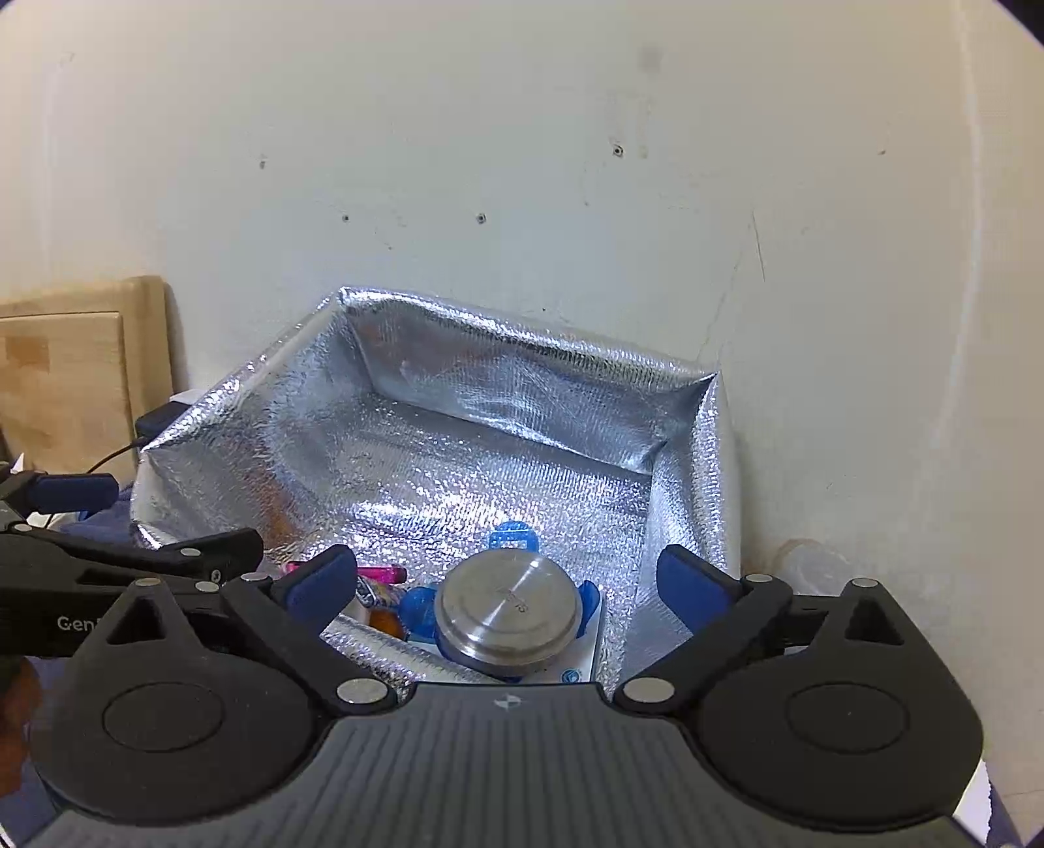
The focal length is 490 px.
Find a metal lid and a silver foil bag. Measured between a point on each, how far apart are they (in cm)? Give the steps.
Metal lid: pixel (509, 610), depth ≈ 23.0 cm
Silver foil bag: pixel (400, 425), depth ≈ 40.0 cm
Gap in the image plane ≈ 12.9 cm
Depth gap = 40.0 − 23.0 = 17.0 cm
Distance = √(gap in the image plane² + depth gap²) = √(12.9² + 17.0²) = 21.3 cm
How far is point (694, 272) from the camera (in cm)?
32.5
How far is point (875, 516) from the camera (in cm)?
34.7
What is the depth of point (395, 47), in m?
0.306
